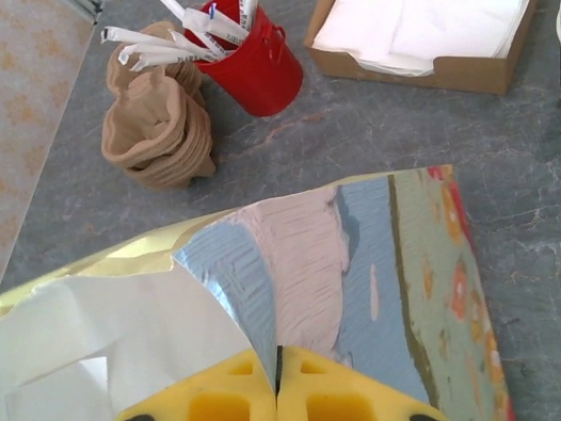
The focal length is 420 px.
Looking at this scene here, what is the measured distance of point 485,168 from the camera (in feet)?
1.265

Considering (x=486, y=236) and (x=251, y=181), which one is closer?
(x=486, y=236)

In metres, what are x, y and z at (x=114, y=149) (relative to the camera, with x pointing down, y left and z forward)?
(-0.068, 0.186, 0.465)

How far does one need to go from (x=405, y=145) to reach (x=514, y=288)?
16.9 centimetres

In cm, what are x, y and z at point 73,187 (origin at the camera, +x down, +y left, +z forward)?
(-3.8, 33.4, 66.6)

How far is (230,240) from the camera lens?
0.091 metres

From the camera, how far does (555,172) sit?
358 mm

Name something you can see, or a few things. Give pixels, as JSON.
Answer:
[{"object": "paper bag", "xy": [361, 268]}]

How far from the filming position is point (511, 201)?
1.206 feet

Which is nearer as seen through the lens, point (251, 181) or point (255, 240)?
point (255, 240)

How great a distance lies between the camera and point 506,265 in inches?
13.97

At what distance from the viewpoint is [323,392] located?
7.1 cm

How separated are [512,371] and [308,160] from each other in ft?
0.925

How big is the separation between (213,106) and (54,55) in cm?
44.4

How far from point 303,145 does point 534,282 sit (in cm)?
27.0

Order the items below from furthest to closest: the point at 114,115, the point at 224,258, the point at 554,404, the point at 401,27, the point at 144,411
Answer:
the point at 114,115
the point at 401,27
the point at 554,404
the point at 224,258
the point at 144,411

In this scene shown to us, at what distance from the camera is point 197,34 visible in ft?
1.423

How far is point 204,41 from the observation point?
1.449ft
